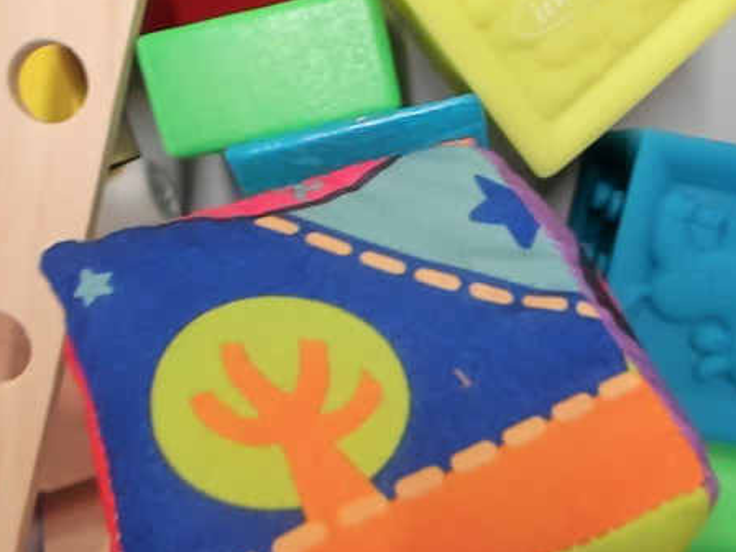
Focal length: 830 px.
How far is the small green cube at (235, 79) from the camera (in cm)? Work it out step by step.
True size: about 4.5 cm
Edge pixels: (149, 100), (388, 44)
Apparent size = sqrt((388 - 149)^2 + (100 - 44)^2) = 245 px
Distance from the camera = focal length * true size / apparent size = 830 * 4.5 / 245 = 15.2 cm
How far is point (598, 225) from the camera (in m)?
0.172
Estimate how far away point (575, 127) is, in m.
0.156
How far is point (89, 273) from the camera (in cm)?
12.2
